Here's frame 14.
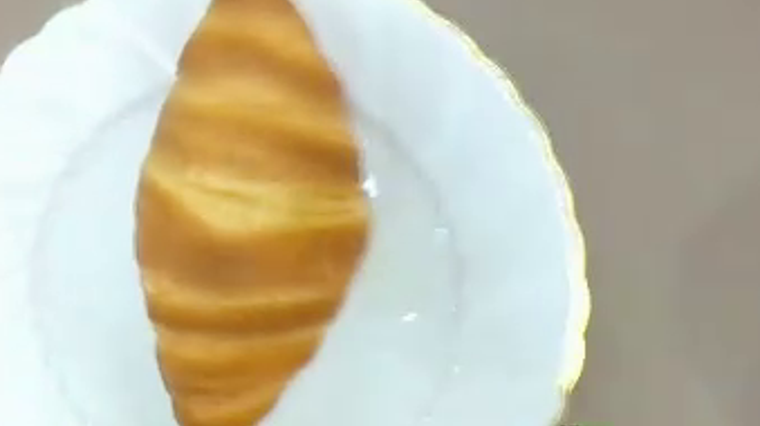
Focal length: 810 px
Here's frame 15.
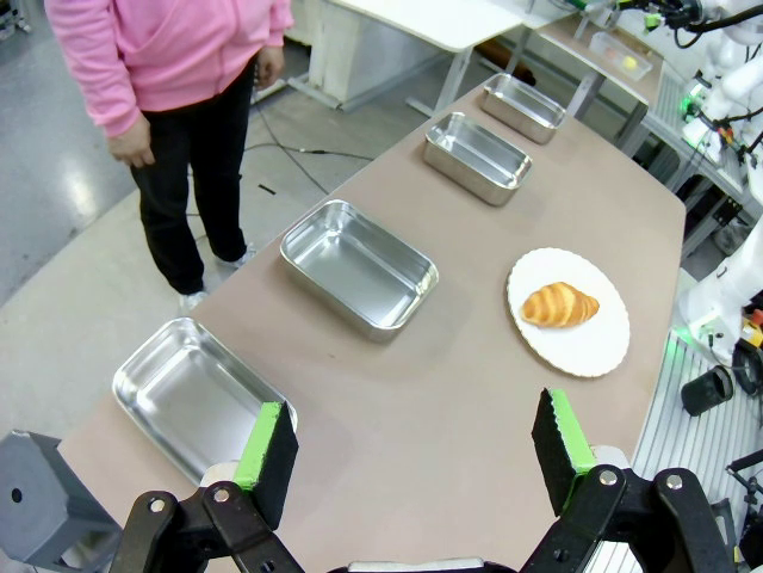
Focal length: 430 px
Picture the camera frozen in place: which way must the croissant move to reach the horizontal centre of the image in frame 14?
Right

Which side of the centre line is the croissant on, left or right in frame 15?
Right

